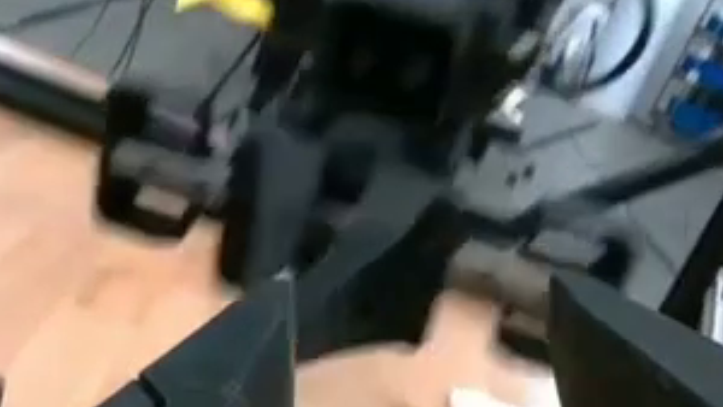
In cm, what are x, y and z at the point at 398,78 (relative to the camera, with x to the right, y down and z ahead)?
(1.3, -4.2, 26.2)

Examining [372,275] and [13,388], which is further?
[13,388]

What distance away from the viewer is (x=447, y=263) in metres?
0.249

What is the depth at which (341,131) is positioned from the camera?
266 millimetres

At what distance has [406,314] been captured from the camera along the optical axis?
24.9cm

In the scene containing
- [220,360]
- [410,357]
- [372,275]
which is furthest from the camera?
[410,357]

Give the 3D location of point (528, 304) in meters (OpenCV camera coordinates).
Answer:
(0.056, 0.033, 0.263)

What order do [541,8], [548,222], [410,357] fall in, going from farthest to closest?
[410,357] > [541,8] > [548,222]

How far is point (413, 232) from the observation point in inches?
9.36

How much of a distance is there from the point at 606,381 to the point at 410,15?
179 millimetres

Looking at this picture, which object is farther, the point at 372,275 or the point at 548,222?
the point at 548,222

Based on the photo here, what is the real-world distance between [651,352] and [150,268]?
479 millimetres

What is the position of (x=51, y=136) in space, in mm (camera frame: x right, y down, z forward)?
(-263, -58, 654)

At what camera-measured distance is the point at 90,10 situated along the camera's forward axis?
4.193 metres

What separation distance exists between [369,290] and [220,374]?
0.160 meters

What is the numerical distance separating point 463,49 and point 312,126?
0.187ft

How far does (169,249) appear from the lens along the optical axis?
561 millimetres

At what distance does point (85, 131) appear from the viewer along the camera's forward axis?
668 millimetres

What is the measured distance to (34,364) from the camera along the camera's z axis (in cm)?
39.8

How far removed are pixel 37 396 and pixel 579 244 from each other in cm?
27.1

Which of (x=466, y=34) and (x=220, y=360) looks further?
(x=466, y=34)

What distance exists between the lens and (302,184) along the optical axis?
245 millimetres

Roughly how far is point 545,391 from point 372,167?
39.2 cm
